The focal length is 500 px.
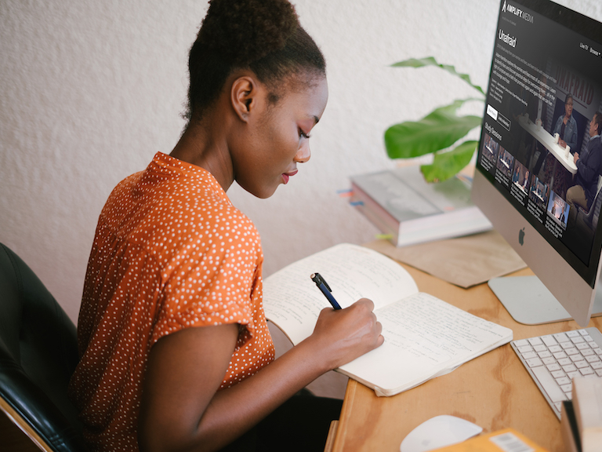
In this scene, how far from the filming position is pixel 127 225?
67cm

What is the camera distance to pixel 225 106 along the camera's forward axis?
2.28ft

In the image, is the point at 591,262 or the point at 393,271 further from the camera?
the point at 393,271

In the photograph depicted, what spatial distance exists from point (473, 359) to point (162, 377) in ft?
1.43

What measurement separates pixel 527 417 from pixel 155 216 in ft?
1.72

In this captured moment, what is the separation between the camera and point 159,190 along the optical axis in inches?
26.4

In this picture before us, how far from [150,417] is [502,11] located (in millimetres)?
866

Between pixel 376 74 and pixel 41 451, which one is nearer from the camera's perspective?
pixel 41 451

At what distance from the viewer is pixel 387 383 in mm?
654

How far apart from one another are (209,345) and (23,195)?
4.37 ft

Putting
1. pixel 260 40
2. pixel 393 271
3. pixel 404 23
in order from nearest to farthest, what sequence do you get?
pixel 260 40
pixel 393 271
pixel 404 23

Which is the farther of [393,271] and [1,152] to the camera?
[1,152]

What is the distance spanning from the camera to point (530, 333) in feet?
2.54

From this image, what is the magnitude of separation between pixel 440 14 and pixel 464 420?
3.80 feet

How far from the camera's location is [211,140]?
0.72m

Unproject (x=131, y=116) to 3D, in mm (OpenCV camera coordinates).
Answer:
(-517, -333, 1526)

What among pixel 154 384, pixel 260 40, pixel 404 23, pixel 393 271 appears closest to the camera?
pixel 154 384

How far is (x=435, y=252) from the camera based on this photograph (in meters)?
1.05

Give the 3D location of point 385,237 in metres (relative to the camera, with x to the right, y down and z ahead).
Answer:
(0.19, 0.03, 1.10)

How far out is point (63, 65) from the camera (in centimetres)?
145

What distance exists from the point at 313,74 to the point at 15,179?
1258mm

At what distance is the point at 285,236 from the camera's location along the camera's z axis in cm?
171

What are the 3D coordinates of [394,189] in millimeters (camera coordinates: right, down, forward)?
(223, -87, 1172)
